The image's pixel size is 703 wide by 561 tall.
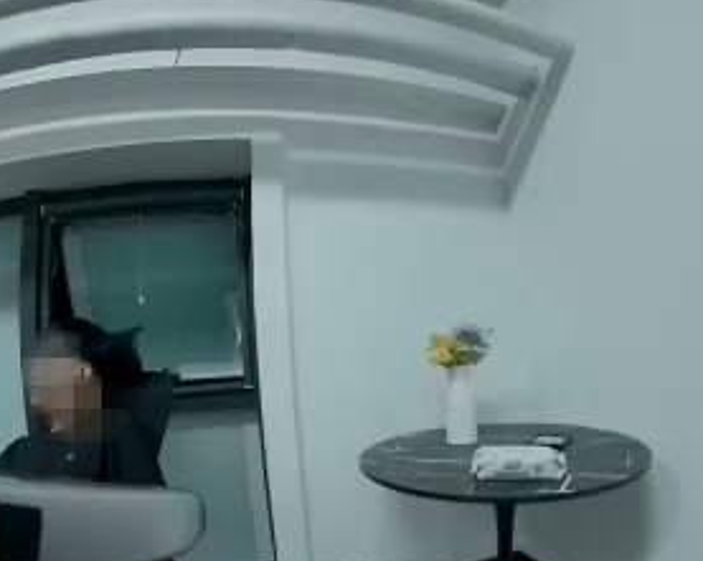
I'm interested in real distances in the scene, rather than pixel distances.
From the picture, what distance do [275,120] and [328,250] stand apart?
51.8 centimetres

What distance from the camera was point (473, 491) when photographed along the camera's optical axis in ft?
2.055

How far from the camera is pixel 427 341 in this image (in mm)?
1400

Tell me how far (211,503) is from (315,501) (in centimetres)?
50.7

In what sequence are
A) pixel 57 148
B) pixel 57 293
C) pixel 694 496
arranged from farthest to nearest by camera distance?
pixel 57 293
pixel 57 148
pixel 694 496

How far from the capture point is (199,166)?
1469 millimetres

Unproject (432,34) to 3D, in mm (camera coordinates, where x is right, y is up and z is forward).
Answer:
(267, 886, 1300)

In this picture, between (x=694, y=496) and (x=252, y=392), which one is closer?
(x=694, y=496)

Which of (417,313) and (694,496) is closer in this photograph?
(694,496)

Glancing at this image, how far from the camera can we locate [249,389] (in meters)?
1.434

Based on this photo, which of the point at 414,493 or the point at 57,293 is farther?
the point at 57,293

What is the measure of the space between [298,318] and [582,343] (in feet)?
3.214

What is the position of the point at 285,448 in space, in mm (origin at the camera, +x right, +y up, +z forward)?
(-223, -533, 1143)

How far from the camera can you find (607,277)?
106.6cm

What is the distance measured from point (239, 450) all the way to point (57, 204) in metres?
1.245

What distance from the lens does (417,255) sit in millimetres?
1473

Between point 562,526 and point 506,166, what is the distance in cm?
151.1

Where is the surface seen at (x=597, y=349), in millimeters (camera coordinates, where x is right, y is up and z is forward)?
(797, -187, 1080)

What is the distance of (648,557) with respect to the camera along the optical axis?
2.363 ft

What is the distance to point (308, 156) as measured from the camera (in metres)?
1.458

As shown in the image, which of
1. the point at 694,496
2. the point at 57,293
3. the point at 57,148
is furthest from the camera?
the point at 57,293

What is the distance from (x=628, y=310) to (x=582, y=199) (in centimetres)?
41.9

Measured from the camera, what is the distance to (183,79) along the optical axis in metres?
1.330
